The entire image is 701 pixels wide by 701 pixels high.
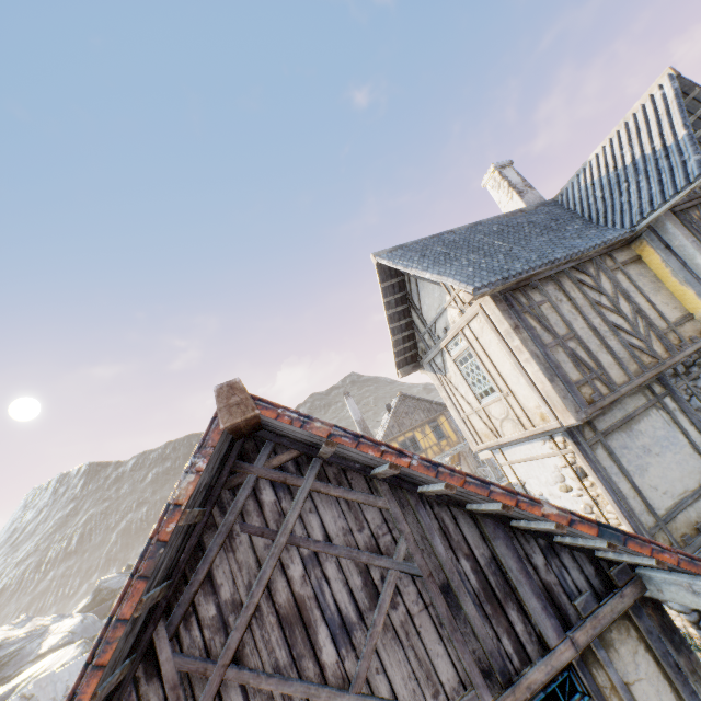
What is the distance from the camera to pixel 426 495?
318 cm

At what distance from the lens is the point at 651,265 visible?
339 inches

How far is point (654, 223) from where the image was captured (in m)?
8.32

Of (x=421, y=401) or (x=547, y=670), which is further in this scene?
(x=421, y=401)

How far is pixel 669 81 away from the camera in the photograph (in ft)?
27.8

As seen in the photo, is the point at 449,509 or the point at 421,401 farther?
the point at 421,401

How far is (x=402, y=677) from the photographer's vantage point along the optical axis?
105 inches

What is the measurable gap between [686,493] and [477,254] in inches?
261

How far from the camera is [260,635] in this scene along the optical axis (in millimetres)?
2617

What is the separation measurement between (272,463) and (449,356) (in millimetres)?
7339

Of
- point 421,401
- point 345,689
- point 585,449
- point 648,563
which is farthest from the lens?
point 421,401

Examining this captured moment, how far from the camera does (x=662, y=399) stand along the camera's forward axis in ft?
25.7

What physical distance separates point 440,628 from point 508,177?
1396cm

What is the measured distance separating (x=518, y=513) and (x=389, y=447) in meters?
1.21

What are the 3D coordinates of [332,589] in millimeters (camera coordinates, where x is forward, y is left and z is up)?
(2809, 145, -1918)

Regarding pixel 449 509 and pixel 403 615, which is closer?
pixel 403 615

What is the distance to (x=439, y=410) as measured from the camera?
29391 mm

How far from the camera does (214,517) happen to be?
2.87 meters

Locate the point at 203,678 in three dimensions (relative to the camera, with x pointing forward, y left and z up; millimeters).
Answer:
(2469, 1038, -2311)

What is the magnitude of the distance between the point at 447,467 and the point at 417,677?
161 centimetres

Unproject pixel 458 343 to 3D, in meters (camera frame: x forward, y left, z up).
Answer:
(9.05, -2.78, 0.18)

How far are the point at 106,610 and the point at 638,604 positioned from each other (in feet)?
157

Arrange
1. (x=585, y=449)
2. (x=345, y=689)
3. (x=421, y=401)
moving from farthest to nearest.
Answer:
1. (x=421, y=401)
2. (x=585, y=449)
3. (x=345, y=689)
